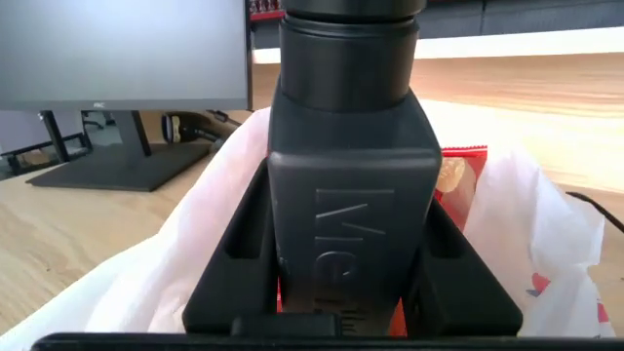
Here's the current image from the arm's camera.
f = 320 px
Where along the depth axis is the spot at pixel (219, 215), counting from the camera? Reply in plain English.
Approximately 7.4 in.
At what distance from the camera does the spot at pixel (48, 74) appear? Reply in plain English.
Roughly 19.5 in.
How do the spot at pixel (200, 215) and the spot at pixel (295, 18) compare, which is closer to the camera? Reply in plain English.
The spot at pixel (295, 18) is closest.
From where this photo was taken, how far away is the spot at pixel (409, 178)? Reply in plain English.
It's about 2.5 in away.
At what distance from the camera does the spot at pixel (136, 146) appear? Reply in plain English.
Close to 21.6 in.
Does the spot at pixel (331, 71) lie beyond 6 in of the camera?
No.
